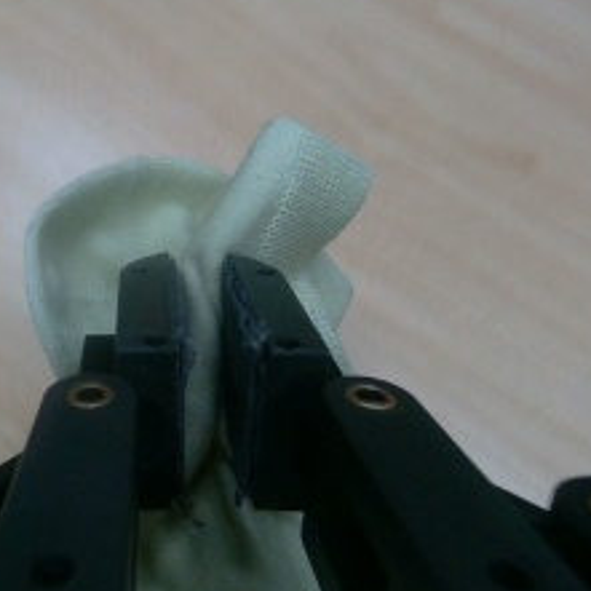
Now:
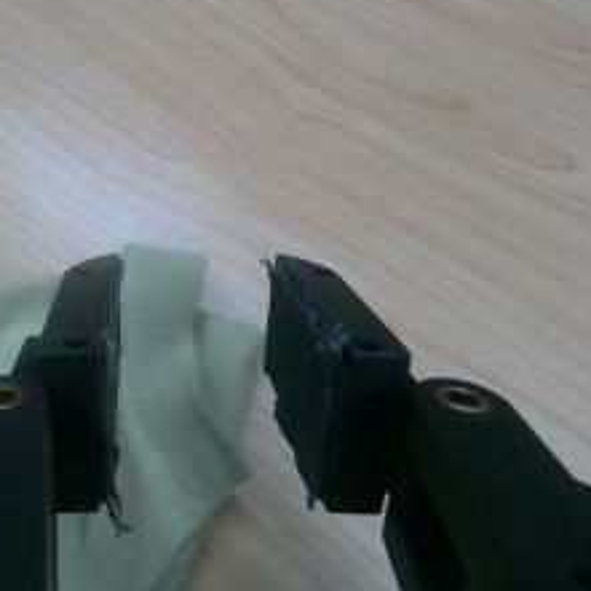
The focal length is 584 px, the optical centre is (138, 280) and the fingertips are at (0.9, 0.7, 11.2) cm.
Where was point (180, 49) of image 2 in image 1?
[260, 86]
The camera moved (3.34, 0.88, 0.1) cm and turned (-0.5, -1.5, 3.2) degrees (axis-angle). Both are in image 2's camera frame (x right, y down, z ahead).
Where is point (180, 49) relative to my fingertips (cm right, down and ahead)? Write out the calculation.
In image 1: (260, 86)
Lens distortion: small
Corrected for the turn = (260, 86) rotated by (0.5, 1.5, -3.2) degrees = (265, 72)
Shift in x = 265 - 180 = 85 px
Pixels from centre = 265 - 138 = 127 px
Depth = (focal length × move right - pixels from centre × move ahead) / shift = (584 × 3.34 - 127 × 0.1) / 85 = (1950.56 - 12.7) / 85 = 1937.86 / 85 = 22.8 cm
Right of the camera = (x - centre x) × depth / focal length = (180 - 138) × 22.8 / 584 = 1.6 cm
Down from the camera = (y - centre y) × depth / focal length = (49 - 280) × 22.8 / 584 = -9.0 cm
Offset = (right, down, depth) - fingertips = (1.6, -9.0, 22.8) - (0.9, 0.7, 11.2) = (0.7, -9.7, 11.6) cm
Is that point where the fingertips would close? no
